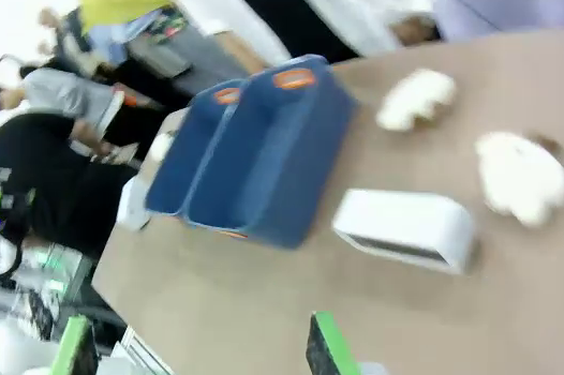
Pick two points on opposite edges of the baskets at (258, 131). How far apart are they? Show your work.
Real span ≈ 29.2 cm
Opposite edges: (222, 230), (283, 64)
Span in the image = sqrt((283 - 222)^2 + (230 - 64)^2) = 177 px
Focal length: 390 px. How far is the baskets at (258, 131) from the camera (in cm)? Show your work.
Distance = focal length * real span / span in the image = 390 * 29.2 / 177 = 64.3 cm
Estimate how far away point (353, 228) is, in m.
0.37
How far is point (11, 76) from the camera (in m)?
4.77
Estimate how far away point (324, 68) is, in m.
0.50
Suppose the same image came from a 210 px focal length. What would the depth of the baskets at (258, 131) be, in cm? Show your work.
Distance = focal length * real span / span in the image = 210 * 29.2 / 177 = 34.6 cm
